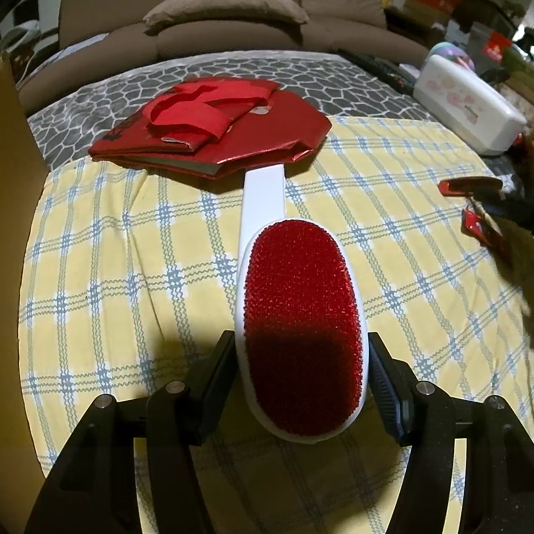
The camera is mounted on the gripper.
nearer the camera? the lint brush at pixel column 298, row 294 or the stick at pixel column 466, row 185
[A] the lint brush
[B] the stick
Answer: [A]
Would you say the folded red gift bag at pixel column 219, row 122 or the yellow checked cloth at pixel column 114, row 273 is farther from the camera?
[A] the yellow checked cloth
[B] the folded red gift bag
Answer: [B]
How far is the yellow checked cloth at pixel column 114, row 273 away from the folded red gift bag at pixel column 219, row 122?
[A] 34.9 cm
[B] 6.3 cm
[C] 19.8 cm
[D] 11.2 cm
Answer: [D]
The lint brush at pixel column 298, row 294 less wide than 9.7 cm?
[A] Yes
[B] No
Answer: [A]
